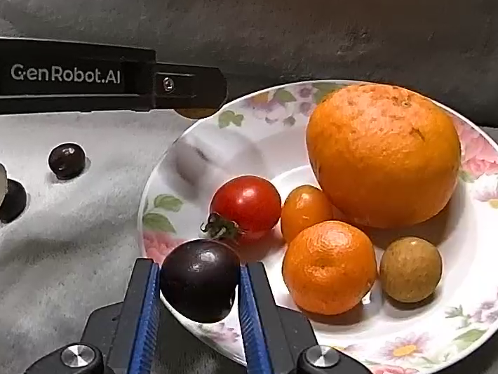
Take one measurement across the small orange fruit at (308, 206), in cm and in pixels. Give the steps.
Physical size: about 2.4 cm
Opposite edges: (280, 222), (326, 197)
Size in pixels = sqrt((326 - 280)^2 + (222 - 197)^2) = 52 px
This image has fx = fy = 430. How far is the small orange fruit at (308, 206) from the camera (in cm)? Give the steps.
Distance from the camera = focal length * physical size / size in pixels = 430 * 2.4 / 52 = 19.8 cm
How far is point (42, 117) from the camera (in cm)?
34.0
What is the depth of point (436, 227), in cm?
18.3
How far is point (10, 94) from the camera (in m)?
0.098
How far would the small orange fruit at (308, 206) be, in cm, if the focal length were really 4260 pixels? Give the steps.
Distance from the camera = focal length * physical size / size in pixels = 4260 * 2.4 / 52 = 196.6 cm
